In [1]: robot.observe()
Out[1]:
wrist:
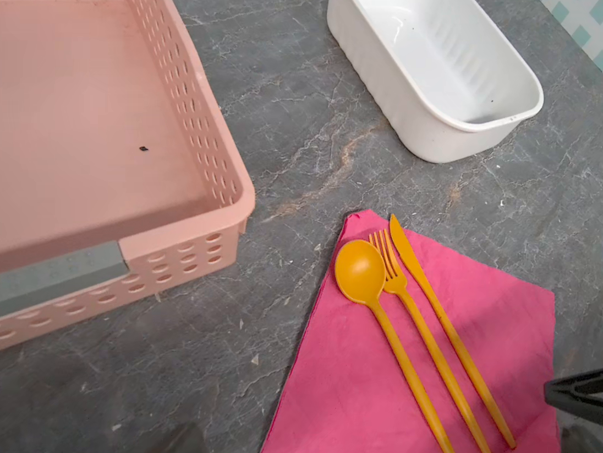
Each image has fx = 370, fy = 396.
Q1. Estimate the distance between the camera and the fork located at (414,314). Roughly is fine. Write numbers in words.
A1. twenty-seven centimetres

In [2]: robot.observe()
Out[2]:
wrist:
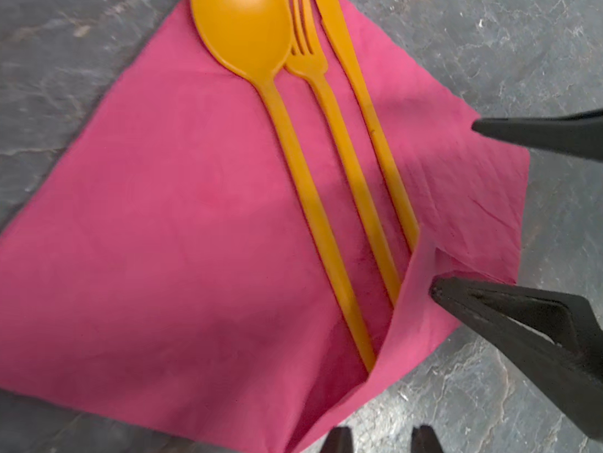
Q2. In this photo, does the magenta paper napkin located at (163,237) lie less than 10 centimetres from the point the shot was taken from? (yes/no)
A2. no

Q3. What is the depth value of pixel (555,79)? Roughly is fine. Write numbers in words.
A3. twenty-eight centimetres

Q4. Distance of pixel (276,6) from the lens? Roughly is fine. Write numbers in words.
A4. sixteen centimetres

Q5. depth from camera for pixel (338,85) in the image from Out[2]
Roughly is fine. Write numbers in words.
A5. nineteen centimetres

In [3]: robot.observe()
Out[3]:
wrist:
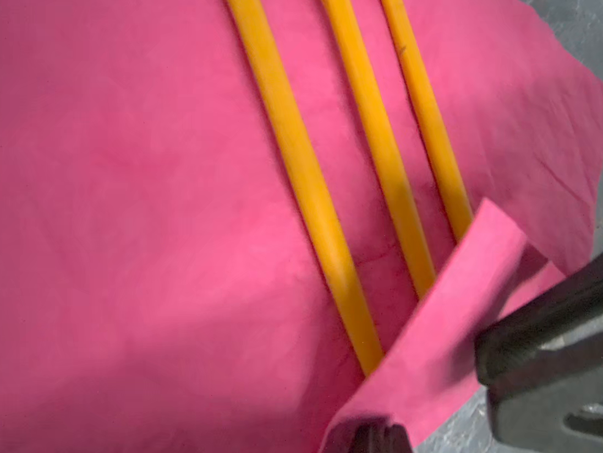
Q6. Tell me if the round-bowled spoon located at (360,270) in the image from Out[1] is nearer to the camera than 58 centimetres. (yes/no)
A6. yes

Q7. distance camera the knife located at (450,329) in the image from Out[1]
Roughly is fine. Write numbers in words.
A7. twenty-seven centimetres

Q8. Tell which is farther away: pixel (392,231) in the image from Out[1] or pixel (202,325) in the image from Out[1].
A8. pixel (392,231) in the image from Out[1]

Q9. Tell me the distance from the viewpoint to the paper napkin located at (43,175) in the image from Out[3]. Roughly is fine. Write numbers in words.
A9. eight centimetres

